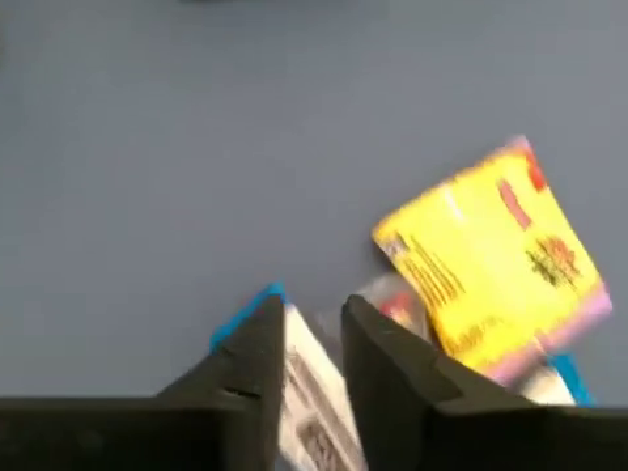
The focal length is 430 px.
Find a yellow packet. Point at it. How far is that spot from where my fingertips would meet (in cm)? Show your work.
Where the fingertips would meet: pixel (319, 312), depth ≈ 10.9 cm
Yellow packet: pixel (479, 242), depth ≈ 16.8 cm
Forward = object depth − fingertip depth = 16.8 − 10.9 = 5.9 cm
Right of the fingertips ≈ 6.9 cm
Down from the fingertips ≈ -1.7 cm
Total distance = √(forward² + right² + down²) = √(5.9² + 6.9² + (-1.7)²) = 9.2 cm
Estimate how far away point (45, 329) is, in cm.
14.6
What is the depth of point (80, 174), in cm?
16.3
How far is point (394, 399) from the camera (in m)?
0.070
